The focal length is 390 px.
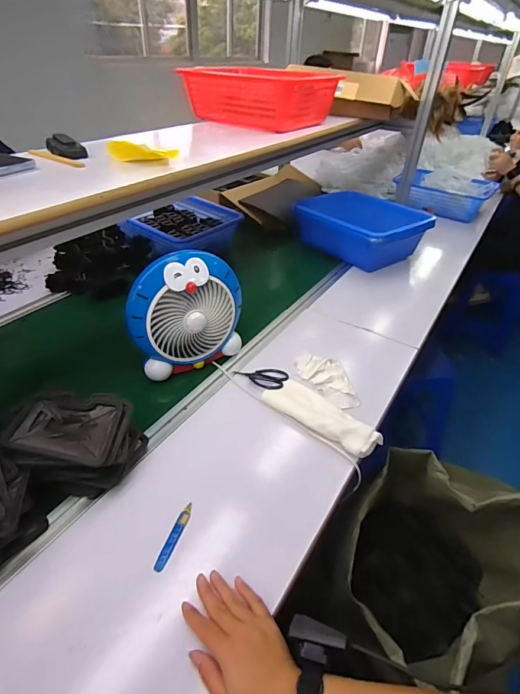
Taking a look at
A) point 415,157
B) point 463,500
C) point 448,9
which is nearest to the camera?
point 463,500

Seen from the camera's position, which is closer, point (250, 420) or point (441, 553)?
point (441, 553)

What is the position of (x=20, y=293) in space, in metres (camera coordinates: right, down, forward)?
(-0.629, -0.141, 1.022)

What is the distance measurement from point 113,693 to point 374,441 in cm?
92.3

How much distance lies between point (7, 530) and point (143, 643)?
786 millimetres

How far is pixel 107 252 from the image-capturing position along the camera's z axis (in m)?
1.081

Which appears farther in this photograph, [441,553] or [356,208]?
[356,208]

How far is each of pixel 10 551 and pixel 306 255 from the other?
1.331 m

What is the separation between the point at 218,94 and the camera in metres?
1.028

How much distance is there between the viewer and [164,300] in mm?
715

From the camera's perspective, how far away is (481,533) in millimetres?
877

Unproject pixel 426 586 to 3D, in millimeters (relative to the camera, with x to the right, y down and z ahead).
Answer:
(380, 546, 887)

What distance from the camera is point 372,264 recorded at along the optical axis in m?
1.167

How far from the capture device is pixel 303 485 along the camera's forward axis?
1359 millimetres

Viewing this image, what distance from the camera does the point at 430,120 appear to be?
1339 millimetres

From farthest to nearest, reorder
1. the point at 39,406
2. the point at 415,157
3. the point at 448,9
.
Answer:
the point at 415,157 → the point at 448,9 → the point at 39,406

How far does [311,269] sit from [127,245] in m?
0.726

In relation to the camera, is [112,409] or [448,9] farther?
[448,9]

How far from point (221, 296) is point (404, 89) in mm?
968

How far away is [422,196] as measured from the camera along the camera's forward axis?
5.096 ft

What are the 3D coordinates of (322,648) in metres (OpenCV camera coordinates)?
(0.069, 0.335, 0.431)

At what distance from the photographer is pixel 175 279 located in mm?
706

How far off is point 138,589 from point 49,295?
0.827m
